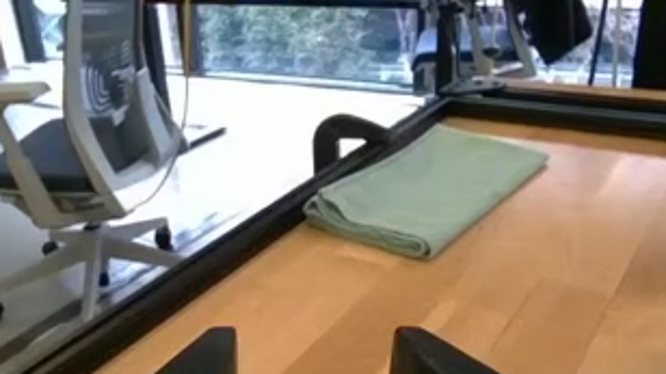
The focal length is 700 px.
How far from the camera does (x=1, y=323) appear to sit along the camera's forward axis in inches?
79.22

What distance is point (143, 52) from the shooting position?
2.022m

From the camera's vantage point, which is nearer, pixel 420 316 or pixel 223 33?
pixel 420 316

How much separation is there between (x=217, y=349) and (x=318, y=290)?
1.308ft

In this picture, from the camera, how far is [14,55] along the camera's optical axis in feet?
14.261

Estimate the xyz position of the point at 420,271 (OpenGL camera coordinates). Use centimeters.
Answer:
(6.1, -6.1, -51.1)

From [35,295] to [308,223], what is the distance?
6.143 feet

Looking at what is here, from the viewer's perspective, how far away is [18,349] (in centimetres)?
188.8

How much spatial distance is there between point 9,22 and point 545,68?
325.3 centimetres

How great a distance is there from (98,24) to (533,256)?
1546 mm

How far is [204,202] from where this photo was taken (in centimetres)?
279.5

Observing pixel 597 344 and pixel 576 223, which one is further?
pixel 576 223

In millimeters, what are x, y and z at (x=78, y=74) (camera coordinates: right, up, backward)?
(-636, 281, -1710)

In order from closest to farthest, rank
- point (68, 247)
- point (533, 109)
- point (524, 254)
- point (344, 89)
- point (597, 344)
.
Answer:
point (597, 344) → point (524, 254) → point (533, 109) → point (68, 247) → point (344, 89)

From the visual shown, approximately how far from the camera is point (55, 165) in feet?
5.886

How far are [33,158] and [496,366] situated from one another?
5.555 ft

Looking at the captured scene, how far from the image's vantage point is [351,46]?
3.748 metres

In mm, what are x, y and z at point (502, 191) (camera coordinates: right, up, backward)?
(141, -5, -615)

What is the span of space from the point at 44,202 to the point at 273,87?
2.638m

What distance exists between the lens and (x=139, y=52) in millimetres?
2004

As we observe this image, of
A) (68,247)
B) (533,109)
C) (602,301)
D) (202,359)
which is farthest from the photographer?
(68,247)

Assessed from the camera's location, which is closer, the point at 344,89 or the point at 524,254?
the point at 524,254

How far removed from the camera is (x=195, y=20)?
4.014 meters
